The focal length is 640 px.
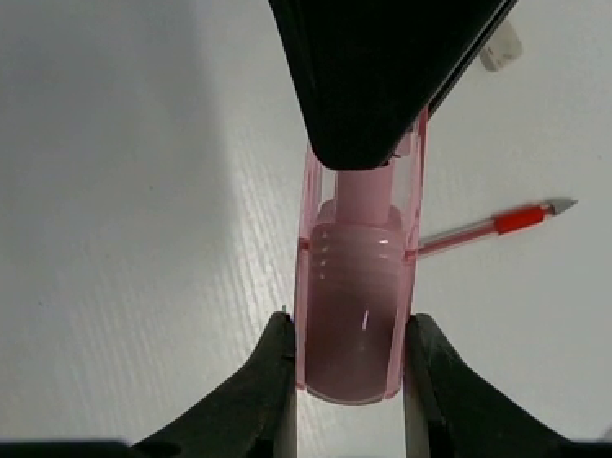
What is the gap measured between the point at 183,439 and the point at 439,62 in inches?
2.52

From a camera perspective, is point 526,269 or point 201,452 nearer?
point 201,452

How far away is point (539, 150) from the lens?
14.30 inches

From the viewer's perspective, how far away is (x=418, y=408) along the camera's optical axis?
0.10 m

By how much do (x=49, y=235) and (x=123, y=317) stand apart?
52mm

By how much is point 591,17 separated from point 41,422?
0.37 m

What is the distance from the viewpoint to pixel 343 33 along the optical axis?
0.325 feet

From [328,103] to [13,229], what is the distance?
0.816 feet

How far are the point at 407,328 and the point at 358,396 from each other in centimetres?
2.2

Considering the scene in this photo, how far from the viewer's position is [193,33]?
0.32 meters

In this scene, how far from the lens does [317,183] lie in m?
0.13

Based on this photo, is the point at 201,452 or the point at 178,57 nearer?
the point at 201,452

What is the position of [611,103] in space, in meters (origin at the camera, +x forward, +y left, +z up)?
(0.369, -0.183, 0.076)

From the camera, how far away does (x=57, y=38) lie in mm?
307

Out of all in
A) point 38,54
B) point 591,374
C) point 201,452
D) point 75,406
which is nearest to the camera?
point 201,452

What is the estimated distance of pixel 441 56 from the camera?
3.74 inches

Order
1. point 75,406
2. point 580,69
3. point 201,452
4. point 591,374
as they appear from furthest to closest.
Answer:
point 591,374 > point 580,69 > point 75,406 > point 201,452

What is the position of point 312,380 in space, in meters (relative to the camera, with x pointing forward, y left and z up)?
(0.143, -0.002, -0.034)

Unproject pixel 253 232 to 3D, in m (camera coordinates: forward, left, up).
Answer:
(0.335, 0.026, -0.002)

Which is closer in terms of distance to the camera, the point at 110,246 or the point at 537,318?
the point at 110,246

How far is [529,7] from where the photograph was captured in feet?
1.15

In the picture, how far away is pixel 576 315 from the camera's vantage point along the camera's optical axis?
1.249 ft

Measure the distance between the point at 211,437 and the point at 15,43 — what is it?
0.905 ft
